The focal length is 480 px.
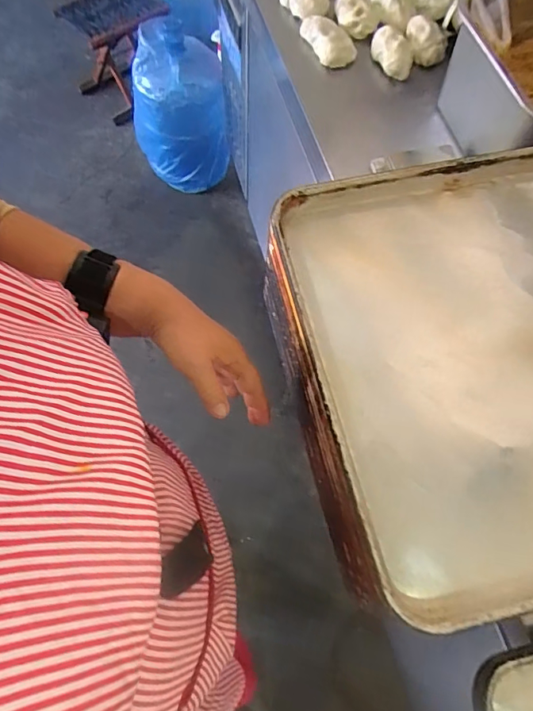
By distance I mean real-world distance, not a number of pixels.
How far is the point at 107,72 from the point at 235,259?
0.83 metres

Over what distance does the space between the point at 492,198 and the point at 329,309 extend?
0.23m

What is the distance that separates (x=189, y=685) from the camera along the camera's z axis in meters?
0.34

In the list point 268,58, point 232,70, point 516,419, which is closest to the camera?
point 516,419

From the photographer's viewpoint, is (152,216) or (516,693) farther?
(152,216)

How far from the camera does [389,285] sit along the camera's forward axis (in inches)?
19.14

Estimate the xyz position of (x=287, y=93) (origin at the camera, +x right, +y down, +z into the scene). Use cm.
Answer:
(3.7, -46.4, 85.0)

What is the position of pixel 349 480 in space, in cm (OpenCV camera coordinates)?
(6.4, 9.7, 37.4)

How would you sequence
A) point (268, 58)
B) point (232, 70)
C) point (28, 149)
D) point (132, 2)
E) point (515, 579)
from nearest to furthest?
point (515, 579), point (268, 58), point (232, 70), point (132, 2), point (28, 149)

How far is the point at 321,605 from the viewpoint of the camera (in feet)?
3.87

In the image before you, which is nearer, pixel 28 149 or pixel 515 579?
pixel 515 579

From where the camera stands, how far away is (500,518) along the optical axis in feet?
1.30

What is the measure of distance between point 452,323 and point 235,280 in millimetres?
1223

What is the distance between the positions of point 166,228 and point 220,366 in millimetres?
1297

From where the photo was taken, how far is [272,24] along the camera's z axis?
836 mm

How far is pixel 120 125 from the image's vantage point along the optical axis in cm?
171.4

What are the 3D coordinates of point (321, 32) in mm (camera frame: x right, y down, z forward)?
(88, -517, 768)

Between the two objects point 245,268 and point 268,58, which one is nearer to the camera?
point 268,58

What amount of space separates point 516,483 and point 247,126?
1.08 m

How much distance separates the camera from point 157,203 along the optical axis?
163.1 centimetres

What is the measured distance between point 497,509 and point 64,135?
1.90 meters

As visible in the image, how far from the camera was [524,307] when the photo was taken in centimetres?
47.1

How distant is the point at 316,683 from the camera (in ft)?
3.58
